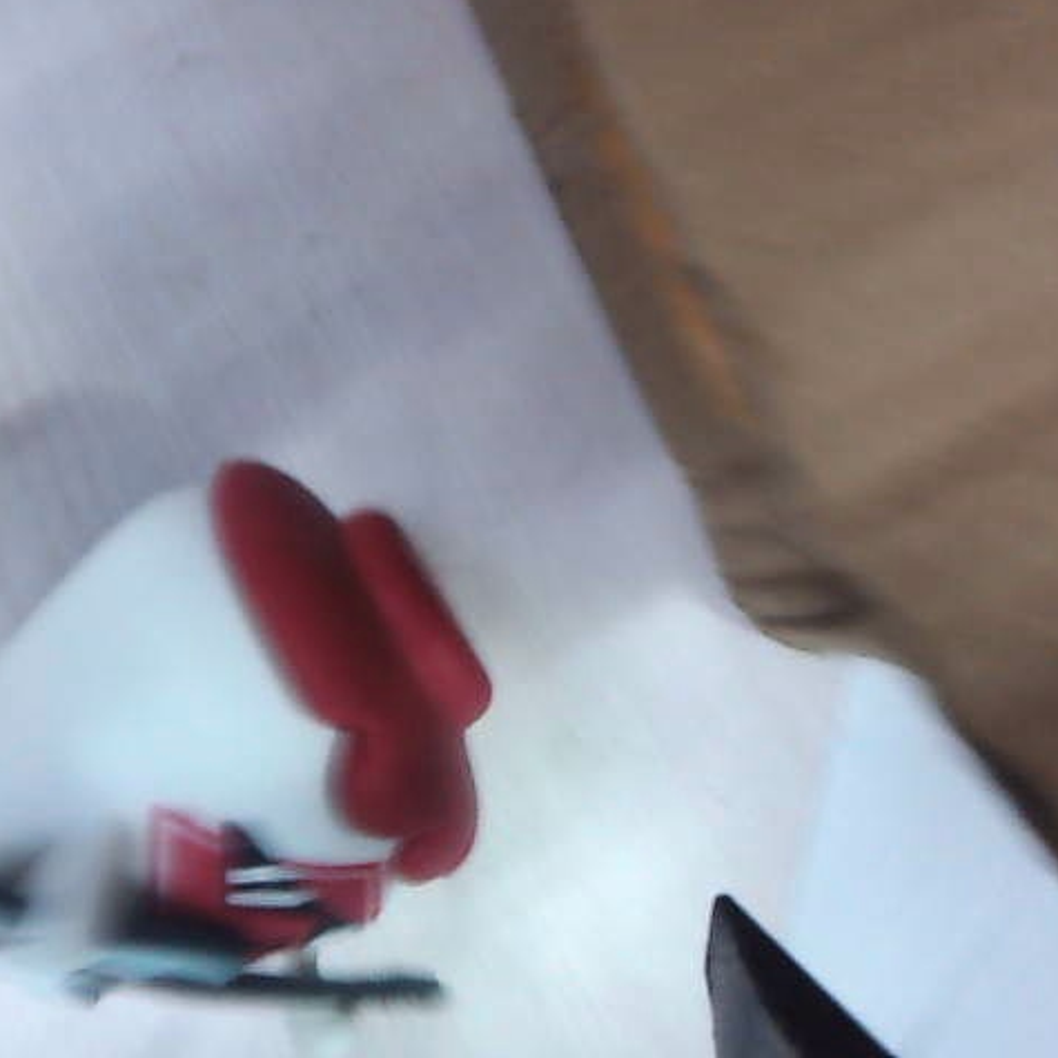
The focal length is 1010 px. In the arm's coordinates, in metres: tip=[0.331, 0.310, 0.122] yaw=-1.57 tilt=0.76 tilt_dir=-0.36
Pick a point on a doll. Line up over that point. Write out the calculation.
Doll: at (214, 747)
Spot straight below the gripper: (277, 868)
Gap right in the image ~ -0.008 m
Gap up in the image ~ 0.013 m
Image right, in the arm's axes = (cos(yaw), sin(yaw)) = (cos(-1.57), sin(-1.57)) = (0.001, -1.000)
Image up, in the arm's axes = (-sin(yaw), cos(yaw)) = (1.000, 0.001)
Move = gap right * image right + gap up * image up = -0.008 * (0.001, -1.000) + 0.013 * (1.000, 0.001) = (0.013, 0.008) m
New position = tip + move = (0.331, 0.310) + (0.013, 0.008) = (0.344, 0.318) m
Length of the move = sqrt(0.013**2 + 0.008**2) = 0.015 m
Lined up before the move (within 0.02 m)? 0.015 < 0.02, so yes
